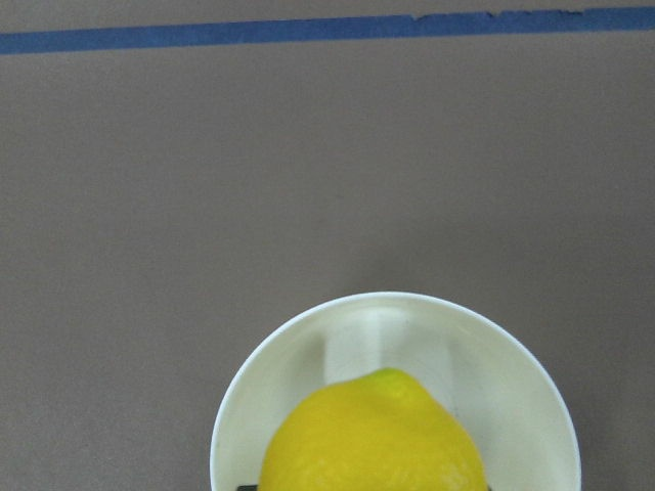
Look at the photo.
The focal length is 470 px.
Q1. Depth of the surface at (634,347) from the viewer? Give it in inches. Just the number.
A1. 7.6

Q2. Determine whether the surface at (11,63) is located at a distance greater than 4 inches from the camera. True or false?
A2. True.

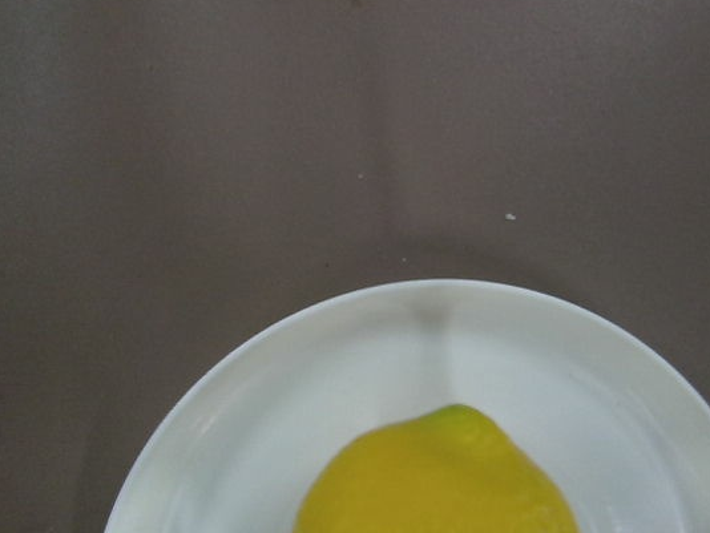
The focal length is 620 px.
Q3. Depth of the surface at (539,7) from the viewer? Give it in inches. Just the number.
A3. 7.3

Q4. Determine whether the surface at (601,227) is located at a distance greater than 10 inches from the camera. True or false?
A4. False.

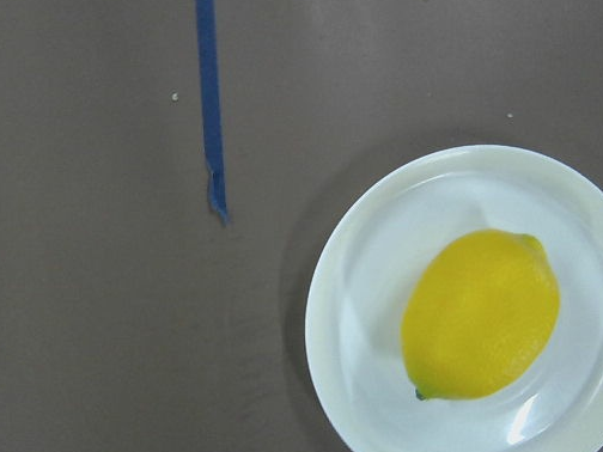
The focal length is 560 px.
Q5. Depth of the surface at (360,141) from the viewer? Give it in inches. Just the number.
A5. 11.9

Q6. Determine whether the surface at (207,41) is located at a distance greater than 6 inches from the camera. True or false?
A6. True.

